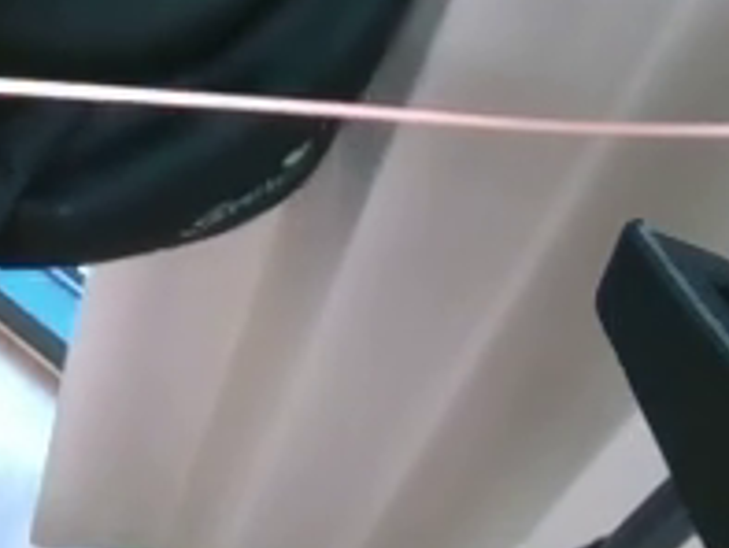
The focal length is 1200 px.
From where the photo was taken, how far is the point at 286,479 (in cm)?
102.7

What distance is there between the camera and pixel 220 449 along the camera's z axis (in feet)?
3.60

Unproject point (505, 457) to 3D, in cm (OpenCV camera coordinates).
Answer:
(9.5, 13.1, 89.8)

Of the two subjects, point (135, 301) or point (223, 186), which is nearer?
point (223, 186)

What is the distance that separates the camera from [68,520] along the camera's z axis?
48.98 inches

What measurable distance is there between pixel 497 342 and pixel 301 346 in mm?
139

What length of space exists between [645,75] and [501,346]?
24.7 cm

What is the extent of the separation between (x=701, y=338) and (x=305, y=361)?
78.1 centimetres

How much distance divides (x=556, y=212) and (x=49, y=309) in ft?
2.77

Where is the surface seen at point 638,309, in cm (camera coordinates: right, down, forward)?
(3.0, 0.4, 14.6)

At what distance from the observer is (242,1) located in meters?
0.58

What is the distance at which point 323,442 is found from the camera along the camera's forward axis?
3.245 feet

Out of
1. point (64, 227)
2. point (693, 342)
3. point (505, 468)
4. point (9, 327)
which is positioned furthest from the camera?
point (9, 327)

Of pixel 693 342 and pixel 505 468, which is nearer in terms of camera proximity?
pixel 693 342

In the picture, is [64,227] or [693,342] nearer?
[693,342]

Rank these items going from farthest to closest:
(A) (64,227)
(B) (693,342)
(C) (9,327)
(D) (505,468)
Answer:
(C) (9,327)
(D) (505,468)
(A) (64,227)
(B) (693,342)

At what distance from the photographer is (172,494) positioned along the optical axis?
4.023 feet

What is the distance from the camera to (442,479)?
989 millimetres

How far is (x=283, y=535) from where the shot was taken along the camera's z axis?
1.09m

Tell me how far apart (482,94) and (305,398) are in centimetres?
31.1

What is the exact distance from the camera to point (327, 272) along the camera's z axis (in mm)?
853

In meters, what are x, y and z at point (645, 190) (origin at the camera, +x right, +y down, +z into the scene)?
(0.155, -0.047, 0.745)

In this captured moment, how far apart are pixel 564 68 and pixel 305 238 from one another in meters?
0.25
